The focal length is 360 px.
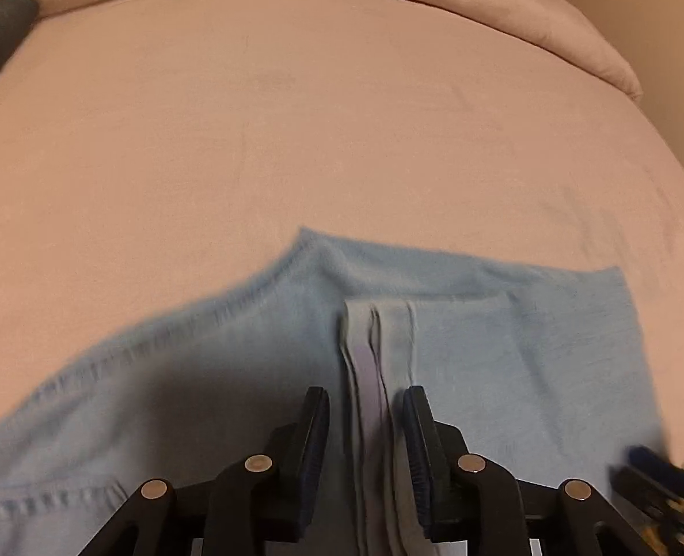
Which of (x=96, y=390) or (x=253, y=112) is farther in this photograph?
(x=253, y=112)

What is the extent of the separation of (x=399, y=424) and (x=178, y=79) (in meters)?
0.263

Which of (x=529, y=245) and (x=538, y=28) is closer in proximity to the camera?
(x=529, y=245)

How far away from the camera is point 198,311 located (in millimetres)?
138

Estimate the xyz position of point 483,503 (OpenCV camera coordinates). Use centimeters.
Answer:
(2.8, 4.5, 5.7)

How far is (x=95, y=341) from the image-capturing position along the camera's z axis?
0.404ft

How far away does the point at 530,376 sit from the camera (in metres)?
0.147

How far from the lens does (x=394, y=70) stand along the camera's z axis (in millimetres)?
269

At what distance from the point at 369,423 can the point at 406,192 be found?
0.423 ft

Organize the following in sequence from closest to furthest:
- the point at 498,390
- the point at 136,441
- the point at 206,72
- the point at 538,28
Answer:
the point at 136,441 → the point at 498,390 → the point at 206,72 → the point at 538,28

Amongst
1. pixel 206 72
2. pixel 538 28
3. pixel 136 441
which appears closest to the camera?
pixel 136 441

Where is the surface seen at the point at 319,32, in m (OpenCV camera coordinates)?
(-0.026, -0.237, 0.283)

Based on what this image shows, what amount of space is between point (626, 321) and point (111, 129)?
1.192ft

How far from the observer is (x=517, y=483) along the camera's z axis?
6.2 cm

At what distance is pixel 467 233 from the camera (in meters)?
0.193

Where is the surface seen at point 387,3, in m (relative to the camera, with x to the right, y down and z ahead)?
(0.051, -0.369, 0.369)

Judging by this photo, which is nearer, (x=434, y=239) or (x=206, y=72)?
(x=434, y=239)

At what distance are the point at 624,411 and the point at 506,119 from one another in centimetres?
25.5

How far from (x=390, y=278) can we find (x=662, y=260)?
309mm

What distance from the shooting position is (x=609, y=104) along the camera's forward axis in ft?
1.379

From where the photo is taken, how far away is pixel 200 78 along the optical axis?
0.216 meters

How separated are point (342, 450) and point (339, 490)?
0.015m

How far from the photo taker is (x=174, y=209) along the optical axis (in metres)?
0.161
